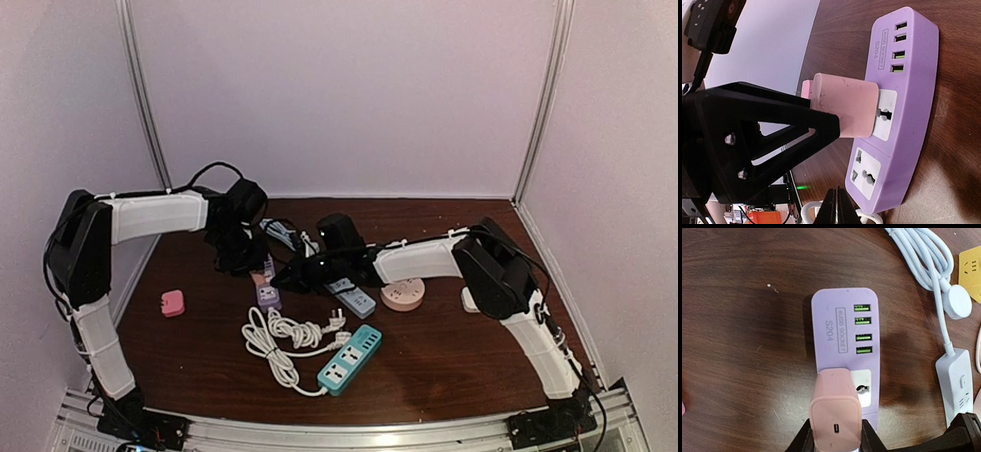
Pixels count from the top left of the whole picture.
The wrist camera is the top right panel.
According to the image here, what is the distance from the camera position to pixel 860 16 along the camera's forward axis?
0.629ft

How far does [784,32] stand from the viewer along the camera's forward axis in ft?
1.317

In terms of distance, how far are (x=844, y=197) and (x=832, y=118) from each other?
47 mm

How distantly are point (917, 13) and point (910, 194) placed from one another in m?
0.138

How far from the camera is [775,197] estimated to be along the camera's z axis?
39.0 centimetres

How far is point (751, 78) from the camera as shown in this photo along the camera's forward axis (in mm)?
422

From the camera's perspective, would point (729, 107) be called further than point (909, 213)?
No

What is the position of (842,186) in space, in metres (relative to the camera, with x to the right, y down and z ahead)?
(0.011, 0.104, 0.202)

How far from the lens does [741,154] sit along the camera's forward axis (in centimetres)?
7.5

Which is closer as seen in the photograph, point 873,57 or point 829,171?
point 873,57

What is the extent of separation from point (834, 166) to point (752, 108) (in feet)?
0.591

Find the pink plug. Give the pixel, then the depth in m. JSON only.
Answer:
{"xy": [843, 110], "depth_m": 0.102}

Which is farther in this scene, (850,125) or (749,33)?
(749,33)

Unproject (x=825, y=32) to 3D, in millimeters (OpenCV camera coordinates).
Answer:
(-17, -161, 300)

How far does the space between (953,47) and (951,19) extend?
0.025 metres

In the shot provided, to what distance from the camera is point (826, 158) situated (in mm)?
252

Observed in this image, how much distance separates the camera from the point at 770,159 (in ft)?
0.295

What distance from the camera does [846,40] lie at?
0.221 m
